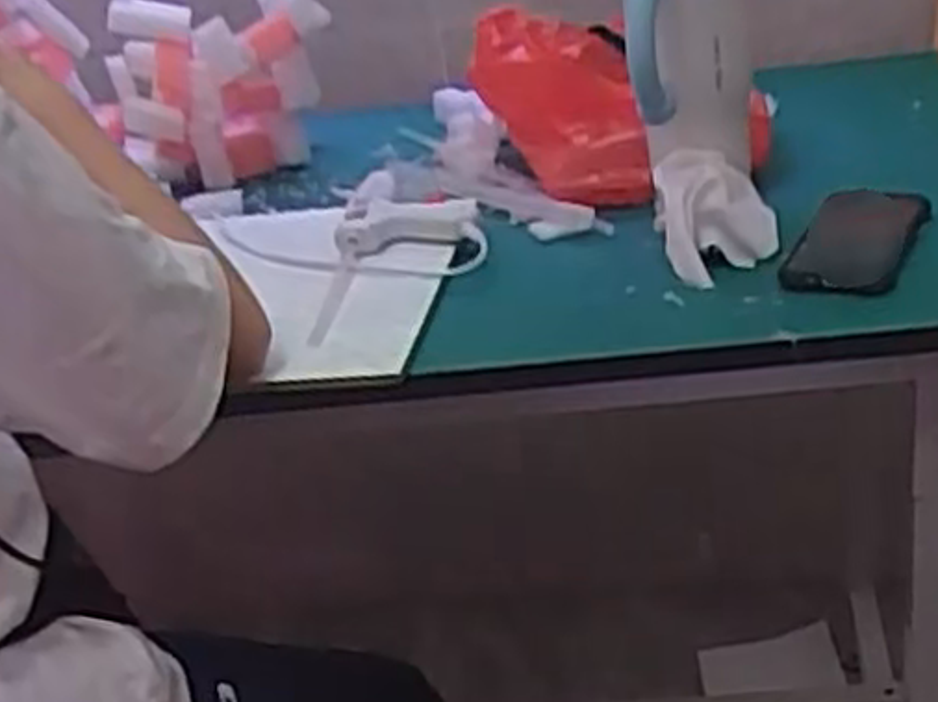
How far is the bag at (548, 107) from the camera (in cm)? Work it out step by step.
Edges: (526, 10), (588, 206)
Physical size ≈ 17.3 cm
Size in the image = √((588 - 526)² + (206 - 10)²) = 206 px
Focal length ≈ 1330 px
Distance = focal length × physical size / size in the image = 1330 × 17.3 / 206 = 111.7 cm
